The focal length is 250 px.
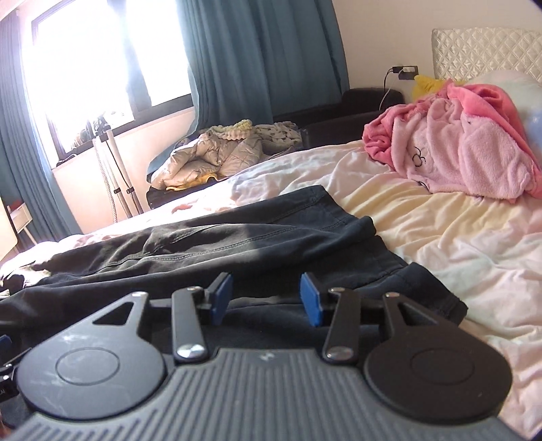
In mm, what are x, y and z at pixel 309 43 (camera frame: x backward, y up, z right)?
(-1520, 1285, 320)

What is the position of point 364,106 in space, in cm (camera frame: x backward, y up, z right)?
(-149.9, 75.8, 66.9)

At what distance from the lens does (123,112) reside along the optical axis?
159.2 centimetres

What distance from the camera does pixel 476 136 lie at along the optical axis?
13.76 inches

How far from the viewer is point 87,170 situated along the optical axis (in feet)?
4.94

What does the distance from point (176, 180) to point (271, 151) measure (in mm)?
516

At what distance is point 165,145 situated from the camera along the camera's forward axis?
162.7cm

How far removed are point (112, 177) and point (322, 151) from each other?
1.30 m

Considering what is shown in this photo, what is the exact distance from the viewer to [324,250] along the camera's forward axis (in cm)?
35.3

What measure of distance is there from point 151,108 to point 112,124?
1.109 feet

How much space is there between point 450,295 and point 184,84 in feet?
6.30

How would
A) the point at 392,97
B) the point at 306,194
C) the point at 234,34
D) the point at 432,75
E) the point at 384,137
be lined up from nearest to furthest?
the point at 306,194, the point at 384,137, the point at 432,75, the point at 392,97, the point at 234,34

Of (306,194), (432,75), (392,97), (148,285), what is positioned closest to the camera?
(148,285)

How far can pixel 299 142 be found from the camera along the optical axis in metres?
1.38

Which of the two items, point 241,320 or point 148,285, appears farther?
point 148,285

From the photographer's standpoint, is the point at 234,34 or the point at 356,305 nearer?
the point at 356,305

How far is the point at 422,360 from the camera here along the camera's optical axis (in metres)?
0.05

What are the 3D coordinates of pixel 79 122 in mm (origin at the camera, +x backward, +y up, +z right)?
(-1523, 774, -1504)

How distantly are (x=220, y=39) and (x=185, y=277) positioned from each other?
1637 millimetres

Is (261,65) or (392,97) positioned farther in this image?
(261,65)

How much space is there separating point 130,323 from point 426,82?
1.24m

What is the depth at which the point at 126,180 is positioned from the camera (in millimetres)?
1304

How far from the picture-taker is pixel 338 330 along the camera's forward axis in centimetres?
6.7
